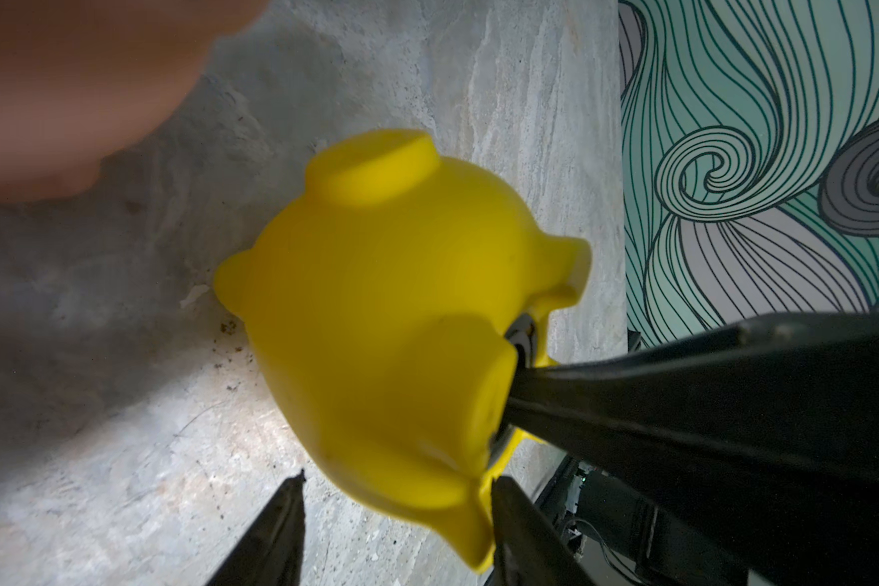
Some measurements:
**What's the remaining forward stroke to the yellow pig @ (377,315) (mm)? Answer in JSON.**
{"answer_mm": 9}

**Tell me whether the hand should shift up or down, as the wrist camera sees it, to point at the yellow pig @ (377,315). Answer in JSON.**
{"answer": "up"}

